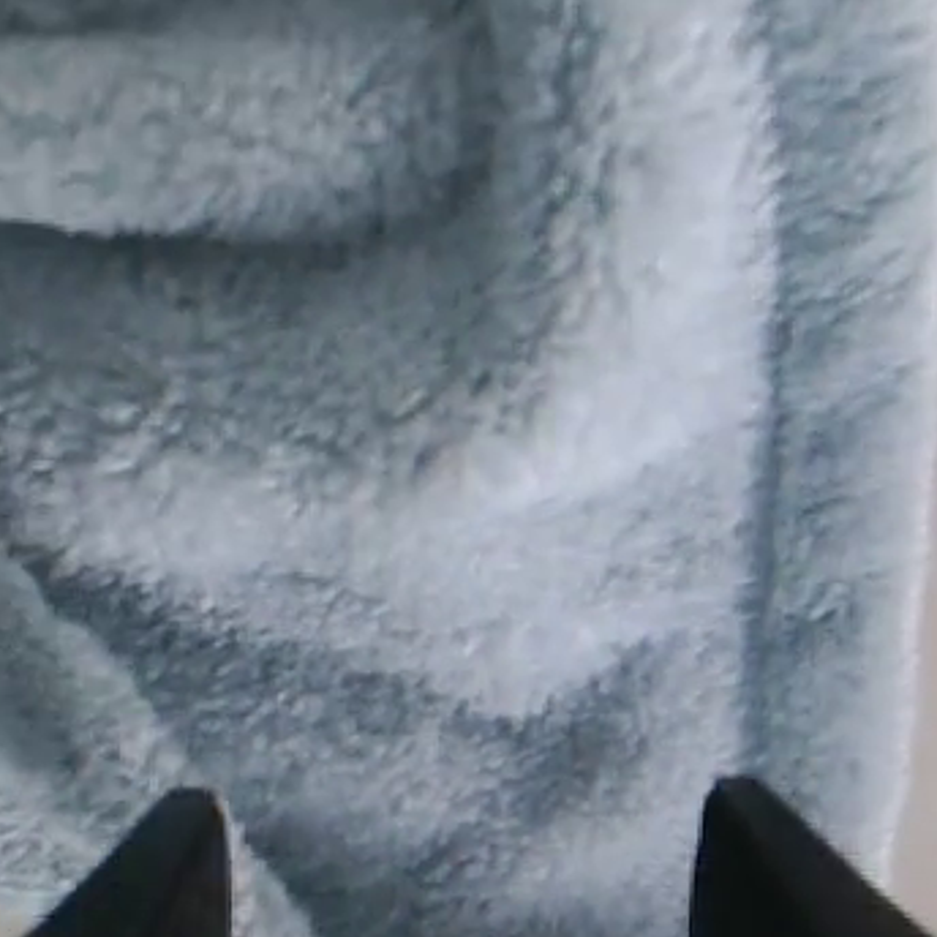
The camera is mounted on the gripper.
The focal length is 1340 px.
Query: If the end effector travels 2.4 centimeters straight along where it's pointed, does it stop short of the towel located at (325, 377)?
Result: Yep.
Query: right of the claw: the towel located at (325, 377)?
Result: Nope.
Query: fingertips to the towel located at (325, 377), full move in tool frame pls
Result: Left: 1.3 centimeters / up: 3.8 centimeters / forward: 3.5 centimeters.
